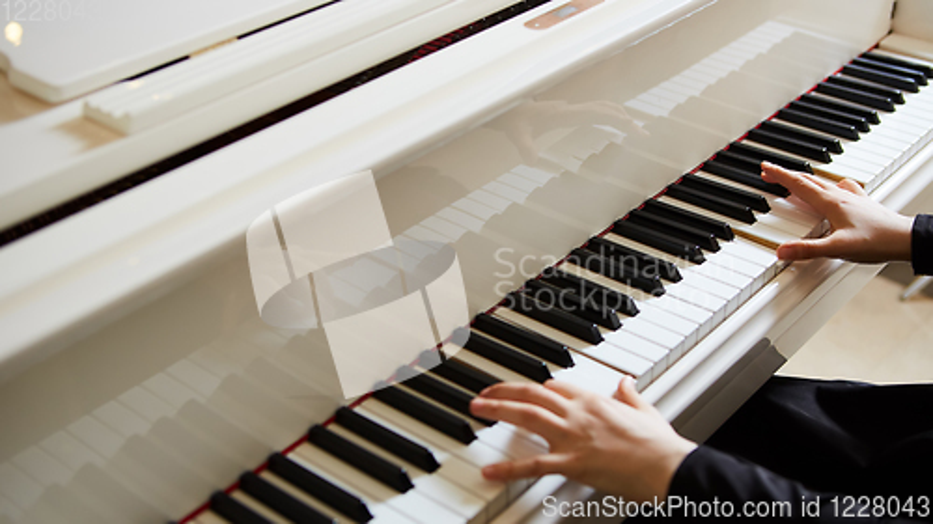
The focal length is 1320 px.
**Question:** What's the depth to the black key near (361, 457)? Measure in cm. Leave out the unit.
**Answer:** 96.2

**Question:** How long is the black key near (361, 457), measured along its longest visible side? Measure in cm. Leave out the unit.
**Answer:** 8.5

